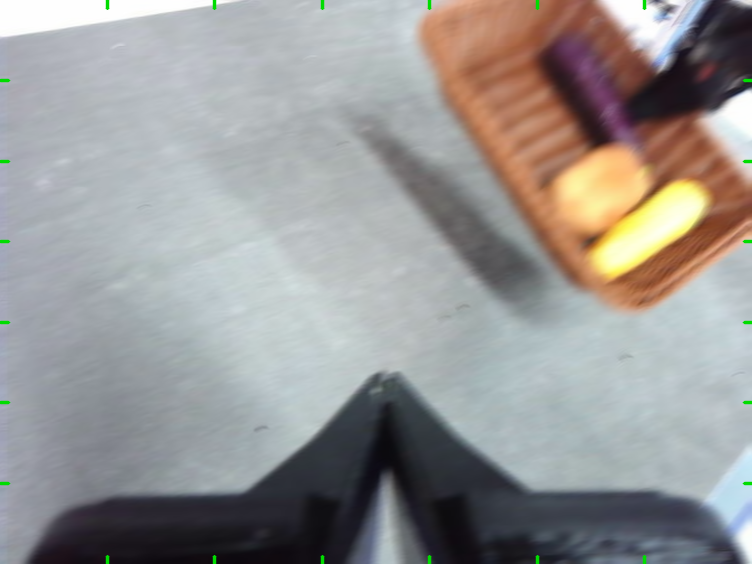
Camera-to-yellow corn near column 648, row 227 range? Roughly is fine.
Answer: Roughly 17in.
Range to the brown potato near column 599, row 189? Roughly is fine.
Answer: Roughly 17in.
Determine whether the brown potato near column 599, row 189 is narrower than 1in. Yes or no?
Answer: No.
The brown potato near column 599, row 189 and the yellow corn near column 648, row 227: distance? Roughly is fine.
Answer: Roughly 2in.
